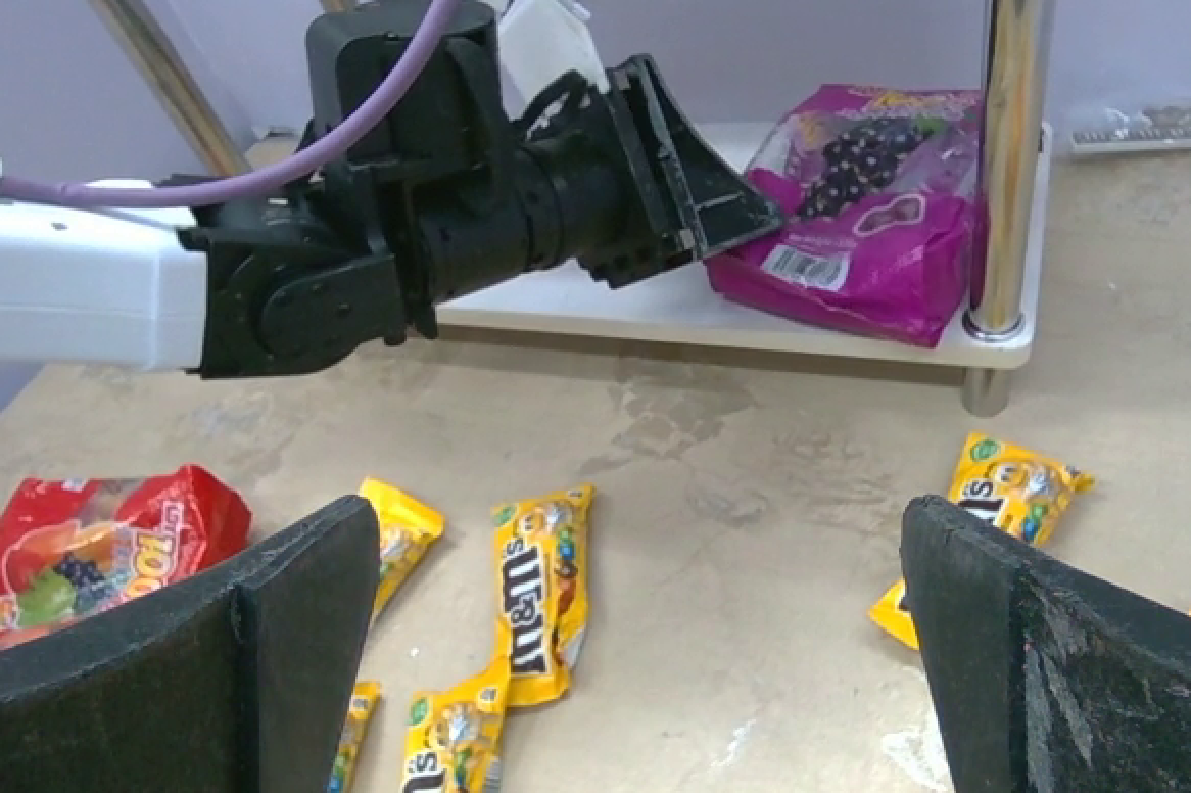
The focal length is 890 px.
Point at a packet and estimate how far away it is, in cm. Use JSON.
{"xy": [540, 526], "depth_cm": 49.4}
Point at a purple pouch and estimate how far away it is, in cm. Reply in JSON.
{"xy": [865, 162], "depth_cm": 48.2}
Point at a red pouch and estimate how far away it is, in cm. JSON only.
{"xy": [94, 540], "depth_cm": 51.3}
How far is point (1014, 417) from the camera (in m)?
0.494
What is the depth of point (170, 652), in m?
0.085
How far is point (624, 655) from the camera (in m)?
0.460
